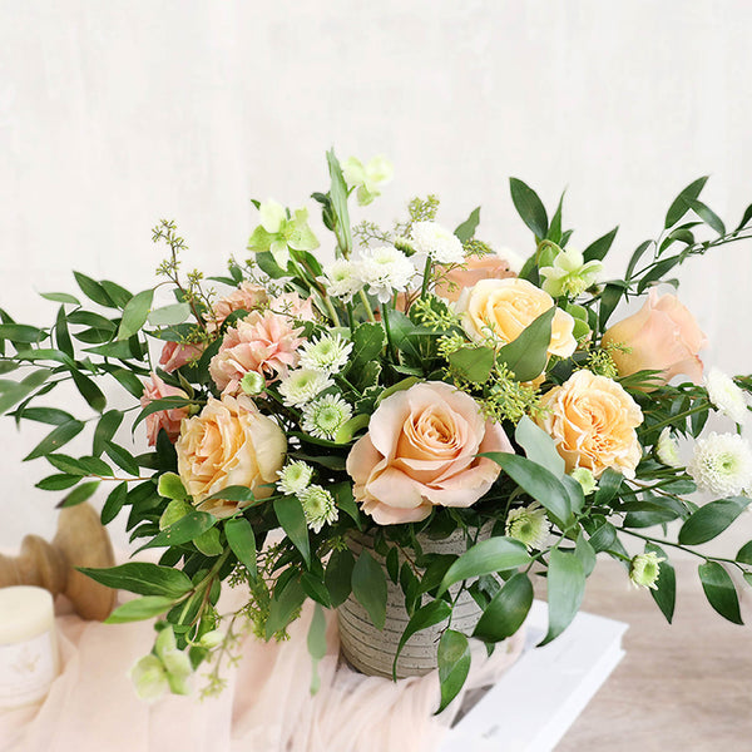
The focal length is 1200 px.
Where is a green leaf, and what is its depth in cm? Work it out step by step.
Pixel: (143, 579)
Opposite edges: (78, 569), (192, 585)
Apparent size = √((192 − 78)² + (585 − 569)²) = 115 px
Real size ≈ 6.6 cm
Depth = focal length × real size / apparent size = 1200 × 6.6 / 115 = 68.9 cm
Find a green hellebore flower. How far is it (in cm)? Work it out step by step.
Pixel: (282, 232)
Opposite edges: (256, 228), (317, 241)
Apparent size = √((317 − 256)² + (241 − 228)²) = 62 px
Real size ≈ 4.1 cm
Depth = focal length × real size / apparent size = 1200 × 4.1 / 62 = 79.4 cm
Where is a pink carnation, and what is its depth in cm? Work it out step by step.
Pixel: (256, 350)
Opposite edges: (212, 376), (301, 329)
Apparent size = √((301 − 212)² + (376 − 329)²) = 101 px
Real size ≈ 6.6 cm
Depth = focal length × real size / apparent size = 1200 × 6.6 / 101 = 78.4 cm
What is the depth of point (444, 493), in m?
0.733
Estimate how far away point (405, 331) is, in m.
0.787
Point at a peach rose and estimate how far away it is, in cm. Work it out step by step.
Pixel: (424, 454)
Opposite edges: (355, 494), (489, 420)
Apparent size = √((489 − 355)² + (494 − 420)²) = 153 px
Real size ≈ 9.5 cm
Depth = focal length × real size / apparent size = 1200 × 9.5 / 153 = 74.5 cm
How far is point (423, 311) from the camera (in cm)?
83.8
